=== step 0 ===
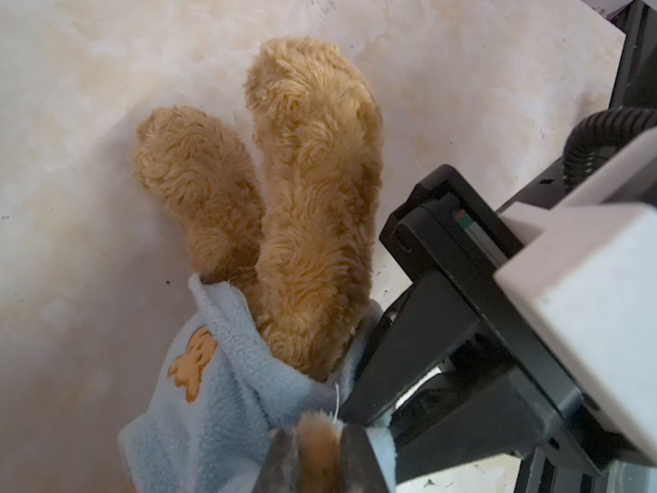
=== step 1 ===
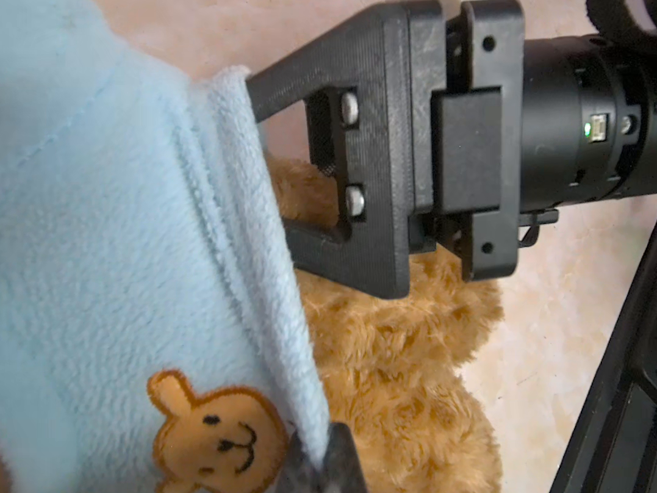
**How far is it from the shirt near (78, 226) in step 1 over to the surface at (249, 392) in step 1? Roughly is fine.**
5 cm

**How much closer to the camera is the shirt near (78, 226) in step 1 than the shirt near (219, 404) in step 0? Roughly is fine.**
5 cm

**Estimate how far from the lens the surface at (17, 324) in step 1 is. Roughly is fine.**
9 cm

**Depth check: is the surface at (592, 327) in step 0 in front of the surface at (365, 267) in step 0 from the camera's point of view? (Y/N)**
Y

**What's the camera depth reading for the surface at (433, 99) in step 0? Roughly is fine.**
37 cm

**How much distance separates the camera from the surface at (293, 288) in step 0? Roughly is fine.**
15 cm

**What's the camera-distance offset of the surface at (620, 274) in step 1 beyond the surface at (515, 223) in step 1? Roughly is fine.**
21 cm

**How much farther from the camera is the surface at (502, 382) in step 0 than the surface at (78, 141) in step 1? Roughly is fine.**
4 cm

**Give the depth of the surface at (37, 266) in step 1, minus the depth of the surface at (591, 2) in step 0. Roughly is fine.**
-48 cm

